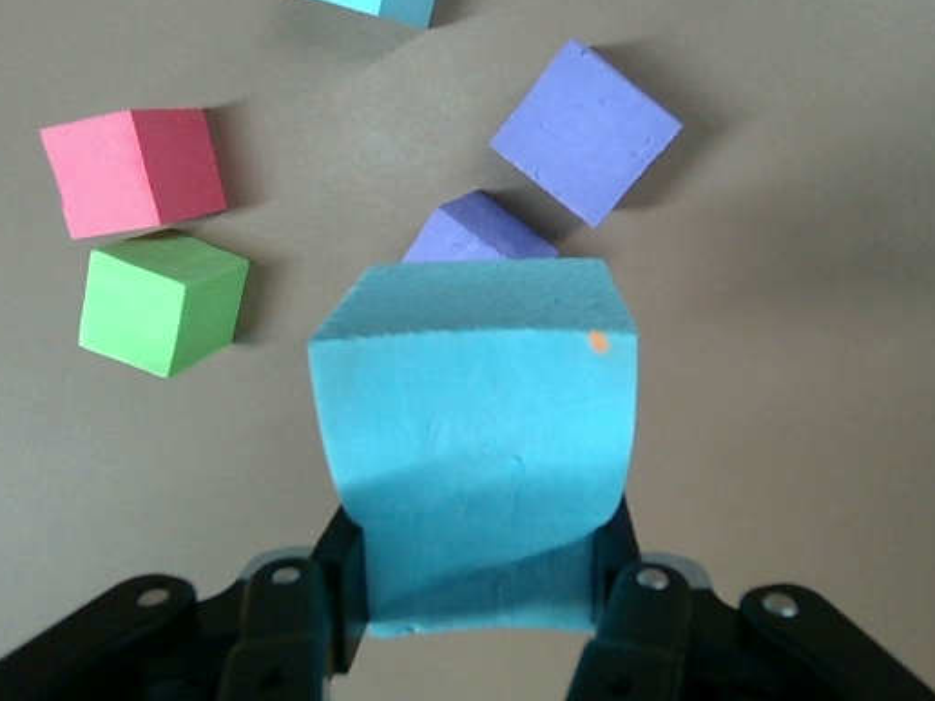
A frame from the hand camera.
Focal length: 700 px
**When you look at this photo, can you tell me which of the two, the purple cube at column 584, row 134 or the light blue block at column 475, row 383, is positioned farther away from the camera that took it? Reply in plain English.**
The purple cube is the more distant one.

